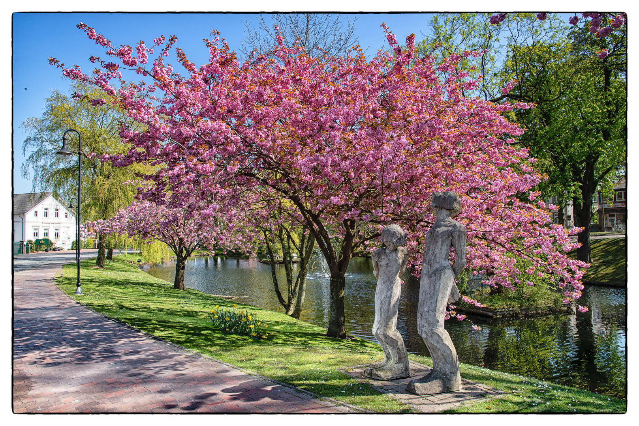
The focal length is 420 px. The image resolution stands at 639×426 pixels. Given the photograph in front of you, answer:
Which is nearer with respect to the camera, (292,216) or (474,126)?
(474,126)

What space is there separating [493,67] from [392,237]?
55.8ft

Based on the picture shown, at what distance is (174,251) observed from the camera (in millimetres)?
18703

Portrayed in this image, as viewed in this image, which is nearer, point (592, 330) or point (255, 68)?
point (255, 68)

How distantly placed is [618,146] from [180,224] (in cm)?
1702

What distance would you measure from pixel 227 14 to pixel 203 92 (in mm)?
1661

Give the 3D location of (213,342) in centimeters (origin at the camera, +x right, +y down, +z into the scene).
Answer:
(-201, 245, 799)

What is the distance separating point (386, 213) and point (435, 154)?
4.75ft

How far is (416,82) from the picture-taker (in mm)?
8195

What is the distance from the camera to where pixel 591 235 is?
24.8m

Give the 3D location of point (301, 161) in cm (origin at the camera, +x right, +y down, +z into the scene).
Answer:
(-31, -87, 704)

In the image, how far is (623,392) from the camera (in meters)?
7.73

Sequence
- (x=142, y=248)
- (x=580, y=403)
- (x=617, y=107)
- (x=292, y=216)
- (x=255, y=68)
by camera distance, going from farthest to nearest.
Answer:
(x=142, y=248) > (x=617, y=107) > (x=292, y=216) > (x=255, y=68) > (x=580, y=403)

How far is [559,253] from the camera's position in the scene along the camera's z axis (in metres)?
7.75

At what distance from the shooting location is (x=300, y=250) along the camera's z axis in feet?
48.1

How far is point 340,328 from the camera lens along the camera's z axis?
960 centimetres

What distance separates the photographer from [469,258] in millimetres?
8242

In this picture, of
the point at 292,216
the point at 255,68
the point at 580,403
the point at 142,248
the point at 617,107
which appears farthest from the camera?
the point at 142,248

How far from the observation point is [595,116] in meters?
16.9

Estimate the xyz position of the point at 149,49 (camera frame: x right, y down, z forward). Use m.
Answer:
(-2.82, -2.72, 7.02)

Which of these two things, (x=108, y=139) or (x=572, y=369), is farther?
(x=108, y=139)

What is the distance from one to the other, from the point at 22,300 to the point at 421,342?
10.8 meters

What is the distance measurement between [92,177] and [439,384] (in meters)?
18.8
